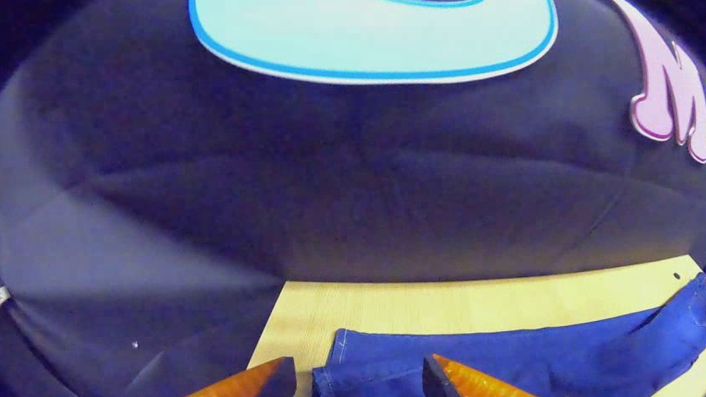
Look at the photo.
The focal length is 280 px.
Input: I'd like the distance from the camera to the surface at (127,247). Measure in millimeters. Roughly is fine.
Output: 302
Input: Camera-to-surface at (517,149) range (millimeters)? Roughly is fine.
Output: 212
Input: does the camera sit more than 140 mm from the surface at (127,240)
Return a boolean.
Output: True
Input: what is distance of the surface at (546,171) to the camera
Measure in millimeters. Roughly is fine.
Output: 223
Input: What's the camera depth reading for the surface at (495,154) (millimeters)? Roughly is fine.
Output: 219
